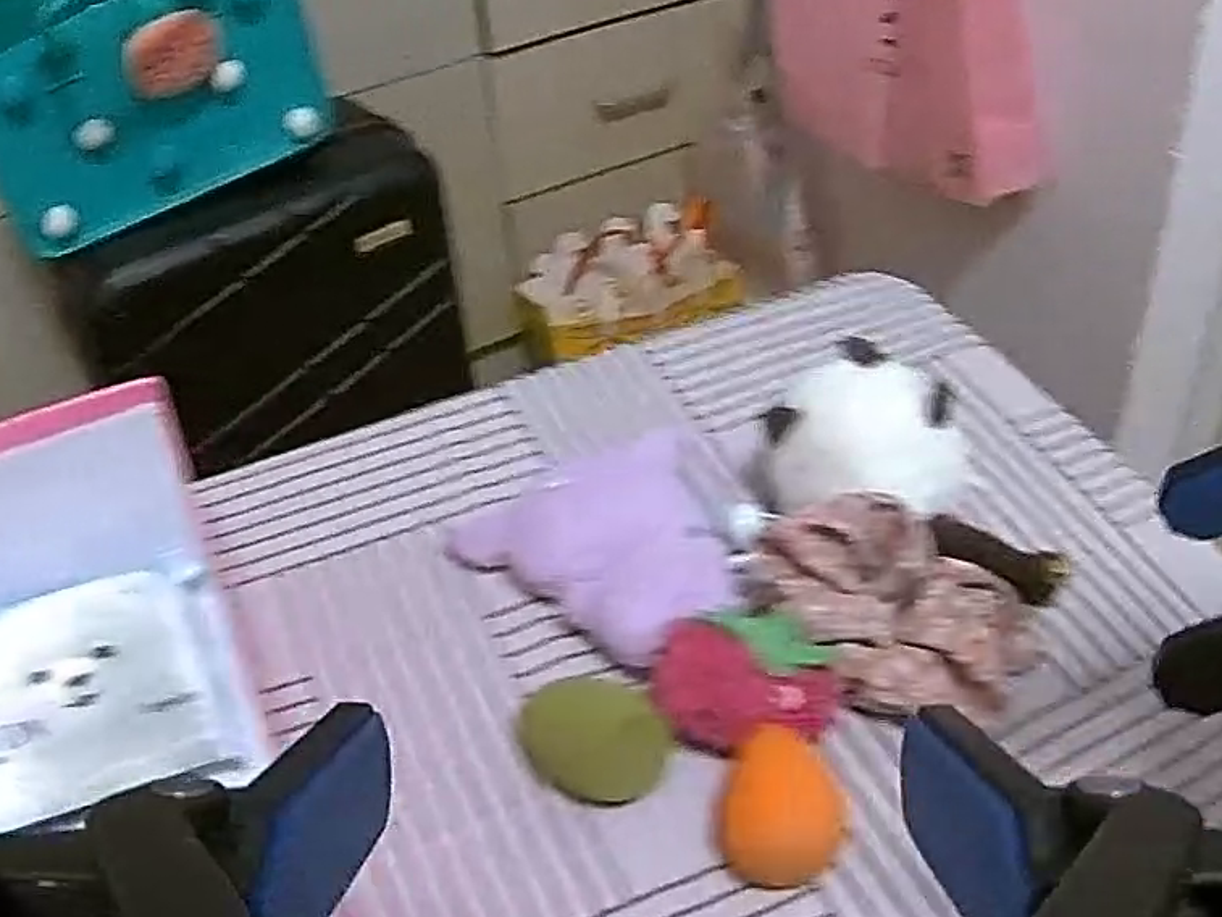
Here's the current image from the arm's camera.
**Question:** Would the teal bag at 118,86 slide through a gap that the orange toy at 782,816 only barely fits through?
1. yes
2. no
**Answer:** 2

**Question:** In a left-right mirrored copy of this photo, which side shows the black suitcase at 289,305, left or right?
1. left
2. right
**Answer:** 2

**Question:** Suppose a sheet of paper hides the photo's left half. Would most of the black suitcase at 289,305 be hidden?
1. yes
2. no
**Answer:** 1

